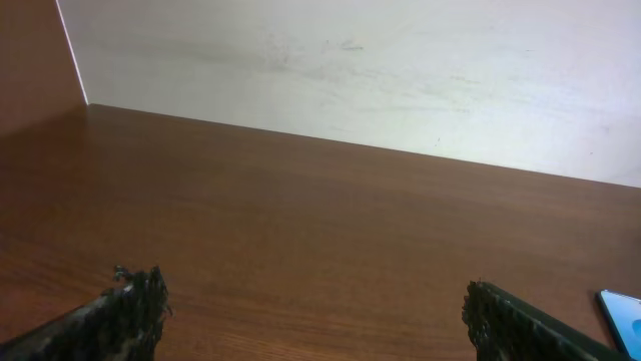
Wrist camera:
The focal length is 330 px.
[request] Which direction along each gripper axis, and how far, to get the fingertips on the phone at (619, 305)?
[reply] 30.4 cm to the right / 18.5 cm down / 16.9 cm forward
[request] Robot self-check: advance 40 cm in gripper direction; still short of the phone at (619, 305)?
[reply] no
